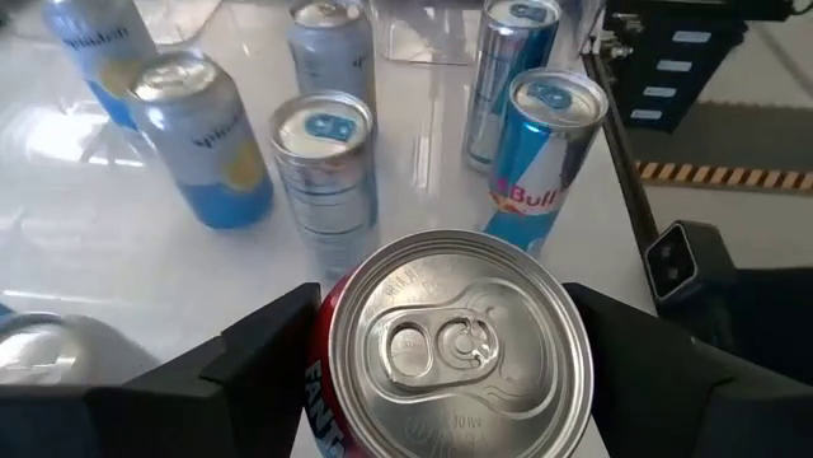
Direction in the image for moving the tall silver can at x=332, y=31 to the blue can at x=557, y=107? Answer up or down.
down
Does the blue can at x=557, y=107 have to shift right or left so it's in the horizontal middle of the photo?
left
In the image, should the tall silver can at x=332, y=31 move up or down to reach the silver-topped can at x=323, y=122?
down
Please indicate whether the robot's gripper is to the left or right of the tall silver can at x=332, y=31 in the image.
right
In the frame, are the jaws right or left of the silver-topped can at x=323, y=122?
right
